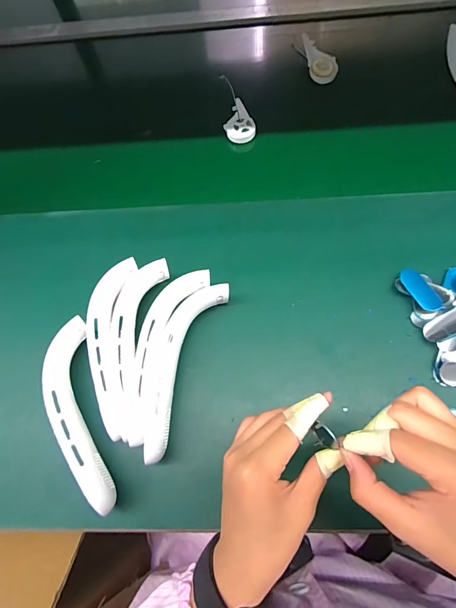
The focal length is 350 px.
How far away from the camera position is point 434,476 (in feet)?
0.670

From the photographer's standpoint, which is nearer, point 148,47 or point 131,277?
point 131,277

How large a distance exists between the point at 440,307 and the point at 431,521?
25.6 centimetres

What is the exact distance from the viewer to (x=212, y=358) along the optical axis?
40.9 cm

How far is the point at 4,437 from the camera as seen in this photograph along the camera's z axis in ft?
1.376

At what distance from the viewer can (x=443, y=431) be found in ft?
0.716

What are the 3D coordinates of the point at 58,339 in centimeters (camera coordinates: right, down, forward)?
(-18.8, 3.9, 39.2)

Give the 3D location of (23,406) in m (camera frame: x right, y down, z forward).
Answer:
(-0.243, 0.121, 0.423)

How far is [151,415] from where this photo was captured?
363 millimetres

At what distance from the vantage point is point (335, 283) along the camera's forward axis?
423 mm

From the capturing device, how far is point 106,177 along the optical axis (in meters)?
0.563

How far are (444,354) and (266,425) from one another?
23.9cm

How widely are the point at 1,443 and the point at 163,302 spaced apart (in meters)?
0.253

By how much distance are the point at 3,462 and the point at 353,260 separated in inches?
18.74

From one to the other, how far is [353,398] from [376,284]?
139 millimetres

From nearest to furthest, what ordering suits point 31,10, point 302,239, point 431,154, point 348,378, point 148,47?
point 348,378
point 302,239
point 431,154
point 148,47
point 31,10

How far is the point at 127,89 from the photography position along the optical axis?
42.17 inches

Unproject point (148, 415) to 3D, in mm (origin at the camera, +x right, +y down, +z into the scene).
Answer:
(-81, 113, 363)

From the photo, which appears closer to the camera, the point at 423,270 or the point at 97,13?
the point at 423,270

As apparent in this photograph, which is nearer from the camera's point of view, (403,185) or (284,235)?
(284,235)

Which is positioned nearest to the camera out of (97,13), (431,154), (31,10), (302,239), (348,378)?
(348,378)

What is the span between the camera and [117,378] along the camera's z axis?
0.379 meters

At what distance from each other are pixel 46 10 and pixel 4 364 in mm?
1283
